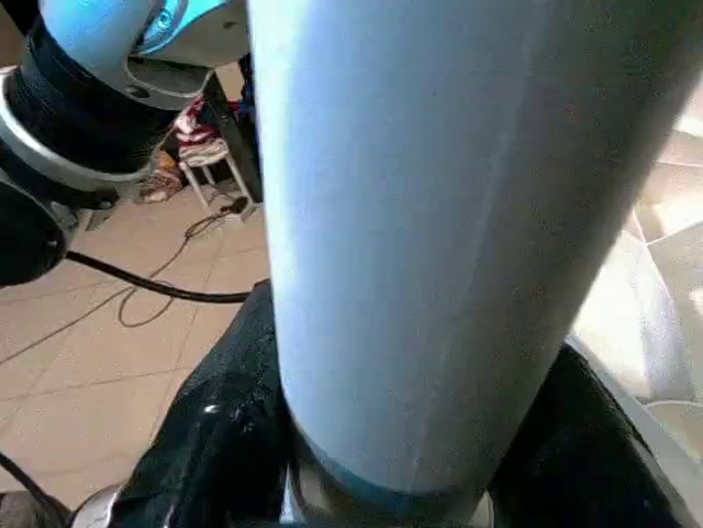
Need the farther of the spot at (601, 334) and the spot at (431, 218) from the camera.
spot at (601, 334)

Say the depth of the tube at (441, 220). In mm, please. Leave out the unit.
44

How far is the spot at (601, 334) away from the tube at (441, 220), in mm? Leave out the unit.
285

